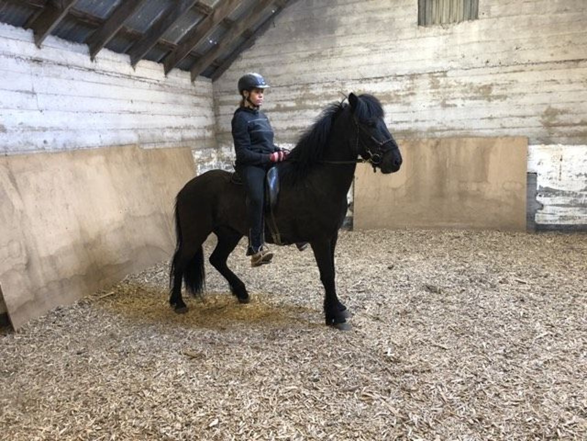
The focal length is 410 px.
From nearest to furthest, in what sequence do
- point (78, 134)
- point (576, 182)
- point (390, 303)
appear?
1. point (390, 303)
2. point (78, 134)
3. point (576, 182)

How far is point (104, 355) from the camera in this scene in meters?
2.88

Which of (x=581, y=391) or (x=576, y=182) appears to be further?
(x=576, y=182)

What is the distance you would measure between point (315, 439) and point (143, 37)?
4.98m

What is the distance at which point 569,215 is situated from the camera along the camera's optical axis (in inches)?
232

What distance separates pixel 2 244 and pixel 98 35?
8.31ft

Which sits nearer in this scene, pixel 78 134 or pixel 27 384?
pixel 27 384

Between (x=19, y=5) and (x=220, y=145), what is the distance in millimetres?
3918

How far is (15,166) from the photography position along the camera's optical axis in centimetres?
358

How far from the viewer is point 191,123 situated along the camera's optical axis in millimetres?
6645

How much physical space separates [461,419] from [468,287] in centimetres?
202

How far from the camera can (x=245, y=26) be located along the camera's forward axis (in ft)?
19.8

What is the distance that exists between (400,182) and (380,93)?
55.8 inches

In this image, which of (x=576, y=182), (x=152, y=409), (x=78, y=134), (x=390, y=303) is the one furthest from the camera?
(x=576, y=182)

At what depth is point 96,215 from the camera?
14.1 ft

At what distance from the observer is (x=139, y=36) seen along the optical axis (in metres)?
5.11

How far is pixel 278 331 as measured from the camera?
3.12 metres

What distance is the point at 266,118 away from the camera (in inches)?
130

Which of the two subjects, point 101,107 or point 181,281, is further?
point 101,107

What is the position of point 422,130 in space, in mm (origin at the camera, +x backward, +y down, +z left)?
(-6352, -1392, -1994)

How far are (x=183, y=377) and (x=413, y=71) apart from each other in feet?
18.0

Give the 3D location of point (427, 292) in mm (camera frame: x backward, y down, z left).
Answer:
(-3836, 667, -1247)

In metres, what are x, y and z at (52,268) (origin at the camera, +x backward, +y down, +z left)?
(-3.67, 0.43, 2.15)
